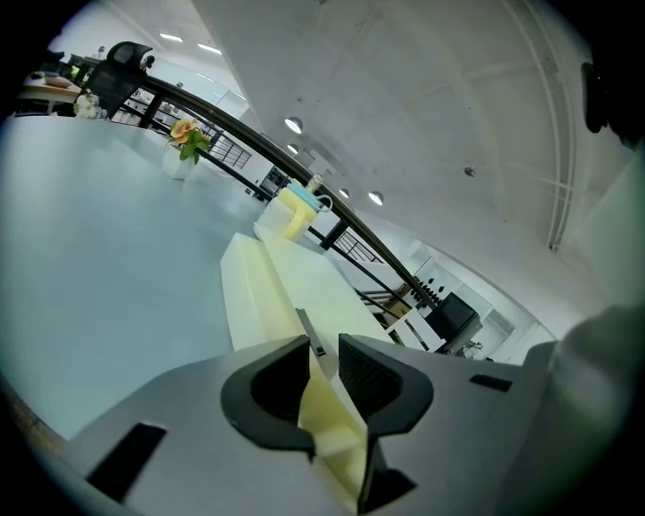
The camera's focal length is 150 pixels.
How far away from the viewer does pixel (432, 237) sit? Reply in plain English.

Looking through the camera, pixel (432, 237) is about 3.80 metres away.

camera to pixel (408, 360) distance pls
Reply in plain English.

Along the camera's viewing axis, pixel (408, 360) is 0.06 metres out.

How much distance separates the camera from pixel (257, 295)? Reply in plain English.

Pixel (257, 295) appears at a camera distance of 0.14 metres.

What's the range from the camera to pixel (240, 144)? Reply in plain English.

The camera is separated from pixel (240, 144) by 4.26 metres.

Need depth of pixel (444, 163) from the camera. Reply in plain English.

The range from the camera to pixel (444, 163) is 2.30 metres.

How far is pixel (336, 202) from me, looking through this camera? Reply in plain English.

From where the picture was taken, pixel (336, 202) is about 0.82 metres away.

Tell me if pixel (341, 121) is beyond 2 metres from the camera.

yes

